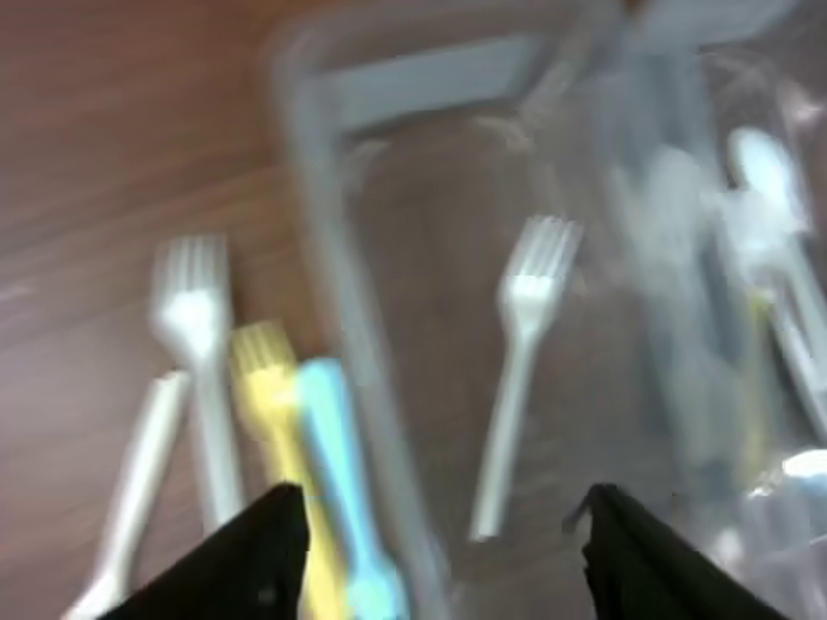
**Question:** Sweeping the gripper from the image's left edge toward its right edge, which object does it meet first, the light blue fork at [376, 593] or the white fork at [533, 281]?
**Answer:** The light blue fork.

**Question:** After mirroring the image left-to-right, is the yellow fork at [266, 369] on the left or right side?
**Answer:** Right.

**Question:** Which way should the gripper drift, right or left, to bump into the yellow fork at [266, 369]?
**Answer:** Left.

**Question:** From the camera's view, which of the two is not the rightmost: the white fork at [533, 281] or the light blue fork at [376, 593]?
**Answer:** The light blue fork.

